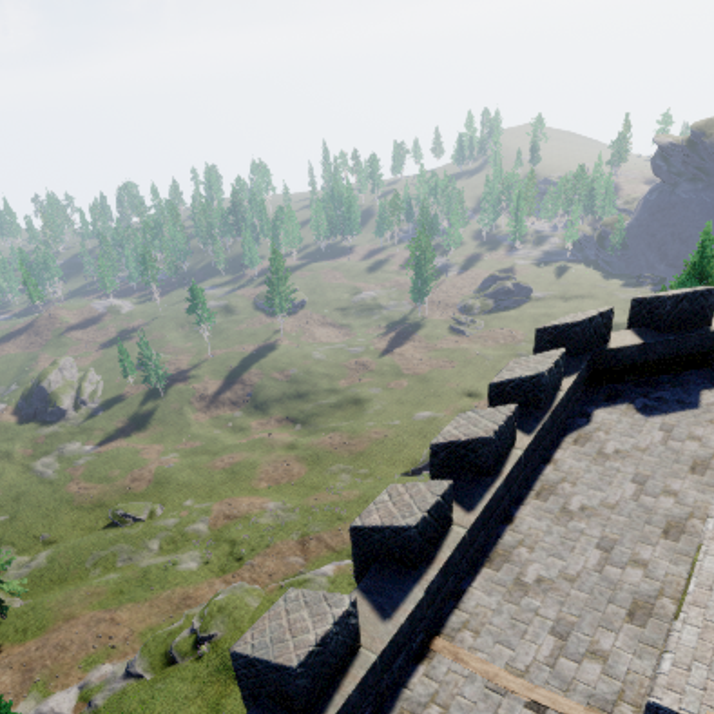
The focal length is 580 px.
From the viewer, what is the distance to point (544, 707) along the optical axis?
7.86 metres

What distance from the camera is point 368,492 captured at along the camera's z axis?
5042 centimetres

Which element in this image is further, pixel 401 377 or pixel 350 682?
pixel 401 377

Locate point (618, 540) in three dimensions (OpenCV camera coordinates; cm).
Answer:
(470, 342, 1083)

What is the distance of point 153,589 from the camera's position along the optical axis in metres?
38.7

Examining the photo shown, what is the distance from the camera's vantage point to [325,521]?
4640 cm

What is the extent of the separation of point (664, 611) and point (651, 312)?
930cm

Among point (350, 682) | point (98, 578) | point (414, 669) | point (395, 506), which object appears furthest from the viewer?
point (98, 578)

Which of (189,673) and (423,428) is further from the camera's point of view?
(423,428)

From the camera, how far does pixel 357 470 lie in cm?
5904

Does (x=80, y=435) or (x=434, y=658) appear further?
(x=80, y=435)

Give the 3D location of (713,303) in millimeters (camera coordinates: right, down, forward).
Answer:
(8882, -1162, 16273)

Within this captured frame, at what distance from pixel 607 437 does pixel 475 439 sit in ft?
15.2

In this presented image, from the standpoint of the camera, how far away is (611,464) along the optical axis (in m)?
13.0

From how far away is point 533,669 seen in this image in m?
8.41

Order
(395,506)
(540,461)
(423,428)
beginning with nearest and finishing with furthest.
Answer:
1. (395,506)
2. (540,461)
3. (423,428)

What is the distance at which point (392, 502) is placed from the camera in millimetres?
9624

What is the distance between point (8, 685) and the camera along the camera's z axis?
30.2m

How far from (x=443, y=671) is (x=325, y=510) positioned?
40797 millimetres

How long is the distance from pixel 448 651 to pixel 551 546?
3.16 meters

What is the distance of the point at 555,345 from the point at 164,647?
85.7ft

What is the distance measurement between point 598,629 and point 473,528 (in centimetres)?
238

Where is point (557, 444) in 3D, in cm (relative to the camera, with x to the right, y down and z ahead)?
(451, 213, 1380)
